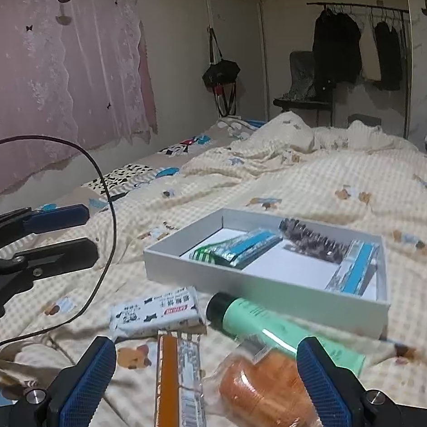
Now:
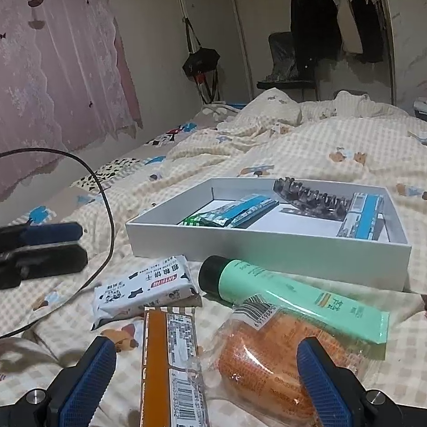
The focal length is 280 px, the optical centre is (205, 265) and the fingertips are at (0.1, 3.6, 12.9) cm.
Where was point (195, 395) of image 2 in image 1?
[198, 410]
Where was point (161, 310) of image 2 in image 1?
[172, 334]
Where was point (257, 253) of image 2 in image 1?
[258, 293]
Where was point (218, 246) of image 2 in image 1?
[226, 283]
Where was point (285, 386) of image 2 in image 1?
[271, 409]
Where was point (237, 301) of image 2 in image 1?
[238, 335]
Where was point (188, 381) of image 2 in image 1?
[193, 399]
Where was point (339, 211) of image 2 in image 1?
[336, 255]
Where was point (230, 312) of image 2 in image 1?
[232, 344]
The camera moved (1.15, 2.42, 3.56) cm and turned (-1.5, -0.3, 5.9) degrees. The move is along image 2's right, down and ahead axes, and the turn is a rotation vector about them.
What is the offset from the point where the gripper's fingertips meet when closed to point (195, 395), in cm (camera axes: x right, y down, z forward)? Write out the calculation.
Match in image 1: (198, 410)
Lens distortion: too large to triangulate
Depth by eye ≈ 13.5 cm
Right of the camera ≈ -0.6 cm
Down from the camera ≈ 6.8 cm
From the fingertips = (right, down, depth) − fingertips = (-0.6, 6.8, 13.5) − (0.1, 3.6, 12.9) = (-0.7, 3.2, 0.6) cm
Would the fingertips close on that exact spot? no
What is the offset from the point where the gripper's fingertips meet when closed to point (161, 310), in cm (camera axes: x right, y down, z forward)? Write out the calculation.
Match in image 1: (172, 334)
Lens distortion: small
Without the rotation = (172, 334) rotated by (1.5, 0.3, -5.9) degrees = (181, 329)
Disparity in x = 181 − 161 = 20 px
Pixels from centre = 181 − 205 = -24 px
Depth = (focal length × move right − pixels from centre × move ahead) ÷ disparity = (280 × 1.15 − (-24) × 3.56) ÷ 20 = (322 − (-85.44)) ÷ 20 = 407.44 ÷ 20 = 20.4 cm
Right of the camera = (x − centre x) × depth ÷ focal length = (161 − 205) × 20.4 ÷ 280 = -3.2 cm
Down from the camera = (y − centre y) × depth ÷ focal length = (310 − 265) × 20.4 ÷ 280 = 3.3 cm
From the fingertips = (right, down, depth) − fingertips = (-3.2, 3.3, 20.4) − (0.1, 3.6, 12.9) = (-3.3, -0.3, 7.5) cm
Would the fingertips close on that exact spot? no
